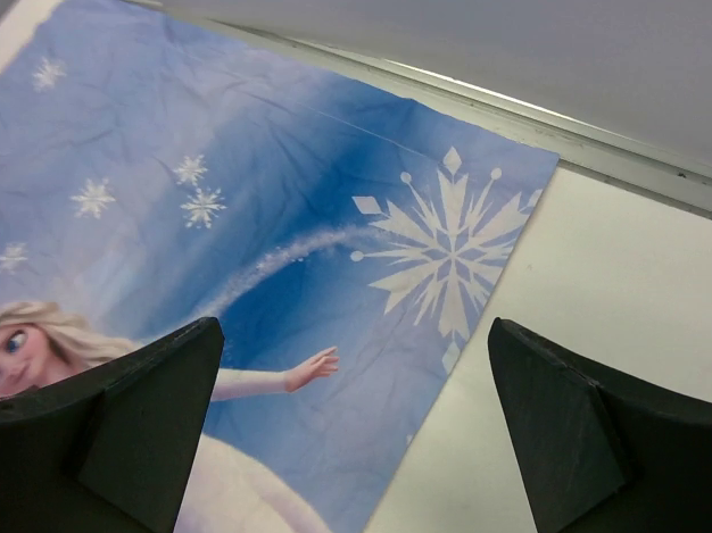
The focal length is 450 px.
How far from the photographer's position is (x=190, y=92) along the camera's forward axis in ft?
1.490

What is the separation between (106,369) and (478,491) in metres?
0.284

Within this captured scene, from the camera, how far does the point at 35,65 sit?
0.503 metres

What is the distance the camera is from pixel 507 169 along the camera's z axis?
0.379m

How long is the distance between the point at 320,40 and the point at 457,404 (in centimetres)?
37.1

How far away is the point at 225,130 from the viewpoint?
432mm

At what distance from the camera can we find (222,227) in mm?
398

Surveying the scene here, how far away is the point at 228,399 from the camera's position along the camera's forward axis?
349mm

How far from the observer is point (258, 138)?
42.4 cm

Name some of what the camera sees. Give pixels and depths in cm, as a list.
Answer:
- metal rail (538, 111): 39.4 cm
- white table (584, 300): 33.8 cm

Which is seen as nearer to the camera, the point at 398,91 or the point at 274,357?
the point at 274,357

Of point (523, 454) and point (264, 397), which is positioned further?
point (264, 397)

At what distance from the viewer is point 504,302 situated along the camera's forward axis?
0.346 m

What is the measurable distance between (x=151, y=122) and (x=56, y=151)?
107mm

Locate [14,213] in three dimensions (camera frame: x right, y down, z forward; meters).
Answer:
(-0.341, -0.053, 0.438)

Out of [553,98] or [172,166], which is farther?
[172,166]

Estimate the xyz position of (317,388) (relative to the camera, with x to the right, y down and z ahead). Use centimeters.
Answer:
(-2.9, 9.3, 34.3)

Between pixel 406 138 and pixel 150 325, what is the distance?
0.276 m
